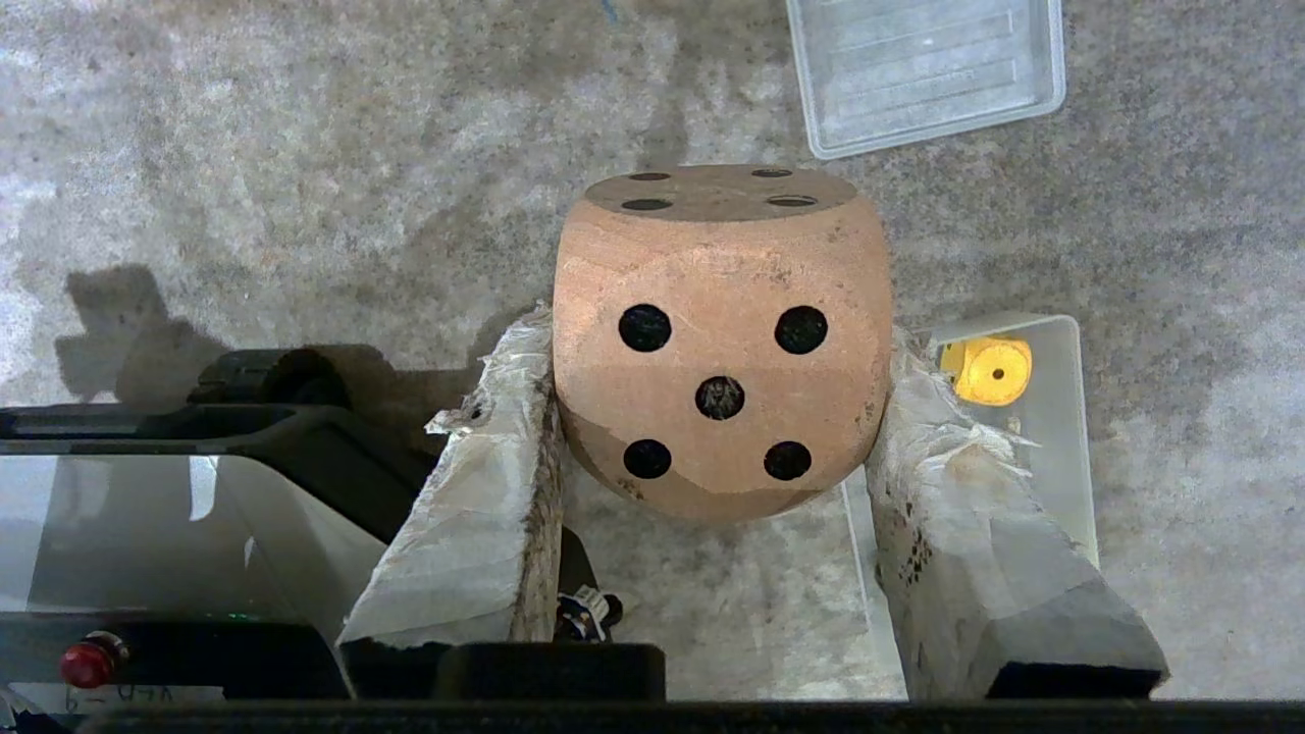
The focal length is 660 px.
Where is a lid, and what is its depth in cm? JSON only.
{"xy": [923, 66], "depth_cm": 47.8}
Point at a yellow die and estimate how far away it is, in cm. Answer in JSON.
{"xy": [986, 371], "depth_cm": 48.0}
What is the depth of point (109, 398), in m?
0.60
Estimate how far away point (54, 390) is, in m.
0.60
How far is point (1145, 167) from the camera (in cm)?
48.8
